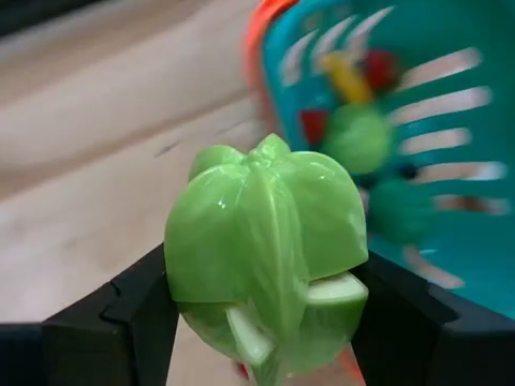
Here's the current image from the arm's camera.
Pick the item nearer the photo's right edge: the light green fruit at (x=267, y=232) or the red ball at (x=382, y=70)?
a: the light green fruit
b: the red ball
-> b
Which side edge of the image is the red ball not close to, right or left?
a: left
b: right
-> a
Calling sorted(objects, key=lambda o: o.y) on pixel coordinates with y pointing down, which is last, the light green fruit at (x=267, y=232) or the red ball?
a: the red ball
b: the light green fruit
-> b
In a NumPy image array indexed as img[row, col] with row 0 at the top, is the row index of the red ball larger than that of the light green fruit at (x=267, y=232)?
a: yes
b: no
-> b
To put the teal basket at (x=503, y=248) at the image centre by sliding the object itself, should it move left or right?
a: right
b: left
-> b
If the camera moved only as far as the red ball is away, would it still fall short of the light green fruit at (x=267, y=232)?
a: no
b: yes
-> a
